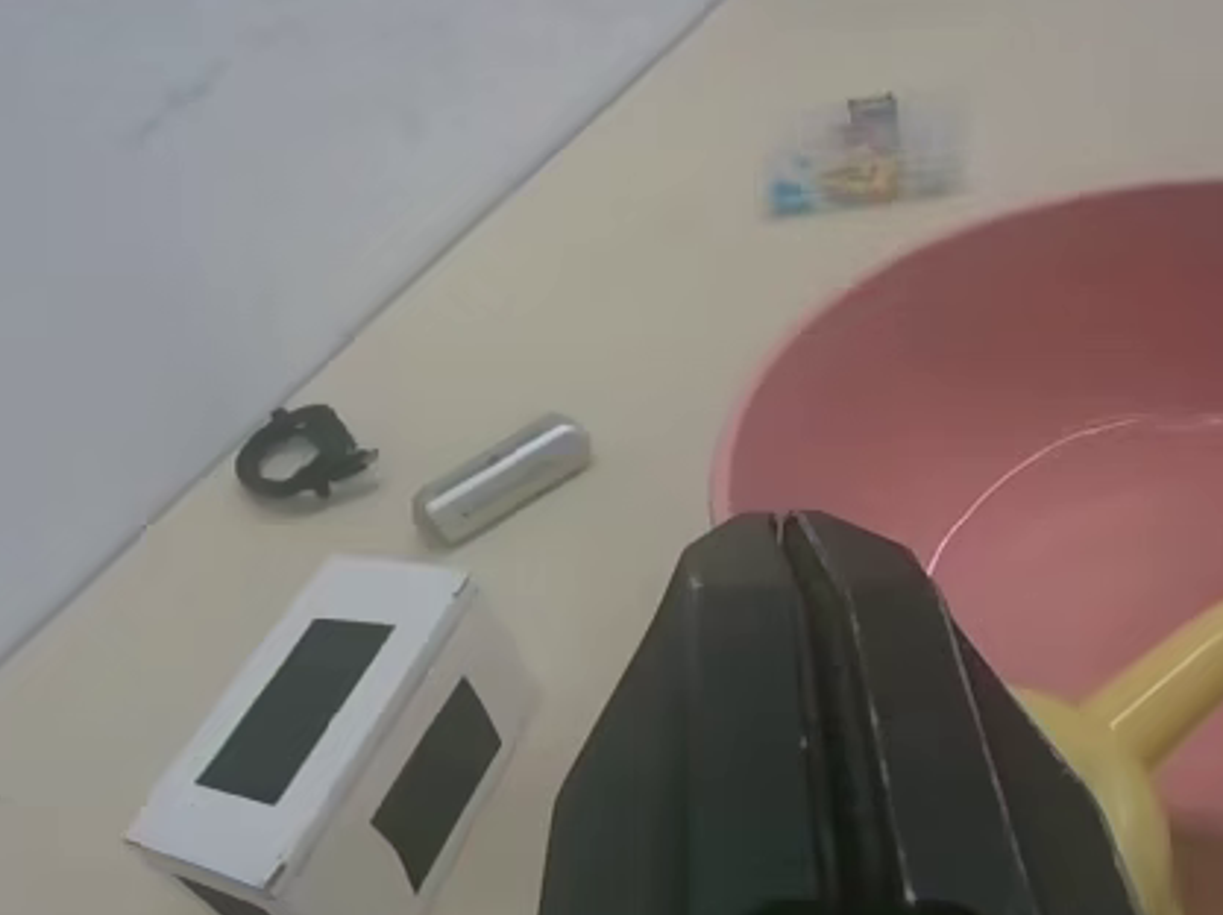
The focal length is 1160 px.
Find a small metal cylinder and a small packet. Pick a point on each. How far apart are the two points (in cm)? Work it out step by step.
Small metal cylinder: at (500, 482), depth: about 44.8 cm
Small packet: at (872, 145), depth: about 59.5 cm
Difference in the image plane: about 24.0 cm
Depth difference = 59.5 - 44.8 = 14.7 cm
Total distance = sqrt(difference in the image plane^2 + depth difference^2) = sqrt(24.0^2 + 14.7^2) = 28.1 cm
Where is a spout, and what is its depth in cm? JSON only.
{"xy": [1206, 655], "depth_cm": 14.0}
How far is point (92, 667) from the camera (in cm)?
48.0
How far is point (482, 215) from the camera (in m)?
0.700
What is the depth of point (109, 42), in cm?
51.0
